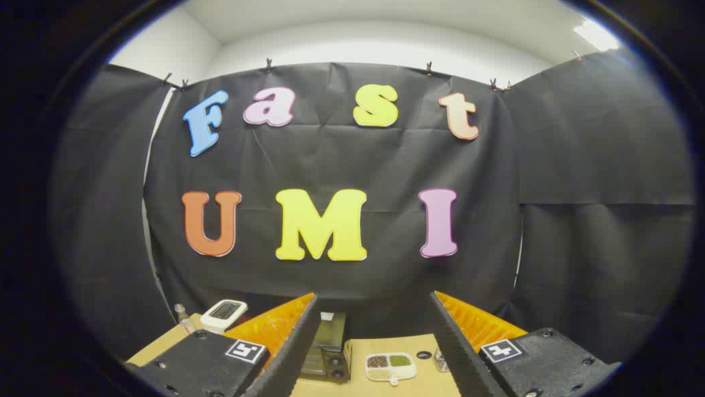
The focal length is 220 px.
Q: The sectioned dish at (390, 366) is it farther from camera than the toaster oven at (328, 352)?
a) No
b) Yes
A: b)
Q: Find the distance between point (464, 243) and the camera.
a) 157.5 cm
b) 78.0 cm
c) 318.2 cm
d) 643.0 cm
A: b)
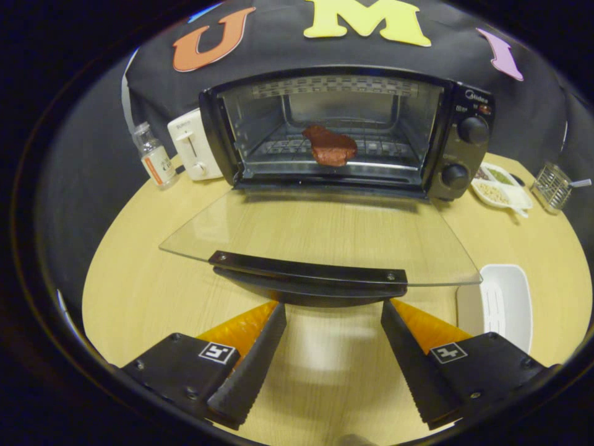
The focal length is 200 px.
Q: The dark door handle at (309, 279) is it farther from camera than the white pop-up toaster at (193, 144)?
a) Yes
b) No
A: b)
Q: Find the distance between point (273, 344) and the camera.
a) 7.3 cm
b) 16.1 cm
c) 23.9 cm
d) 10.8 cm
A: d)
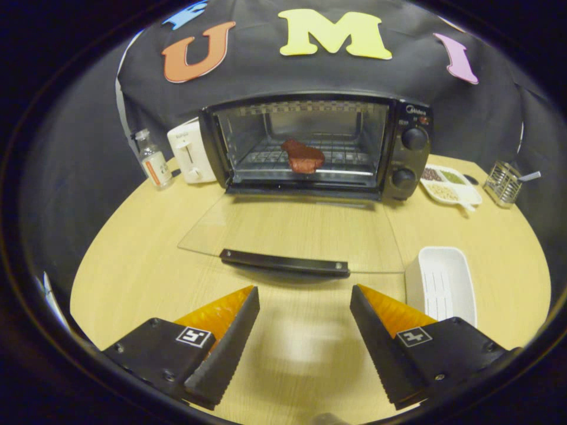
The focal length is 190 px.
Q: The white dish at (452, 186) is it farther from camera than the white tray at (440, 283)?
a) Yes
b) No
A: a)
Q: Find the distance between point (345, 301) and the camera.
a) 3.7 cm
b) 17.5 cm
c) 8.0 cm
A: b)
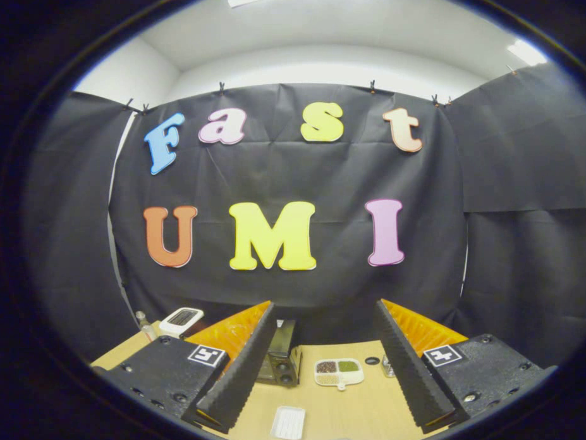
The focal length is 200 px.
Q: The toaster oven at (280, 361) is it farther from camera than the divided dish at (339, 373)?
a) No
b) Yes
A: a)
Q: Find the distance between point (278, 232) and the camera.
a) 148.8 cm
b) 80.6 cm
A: b)
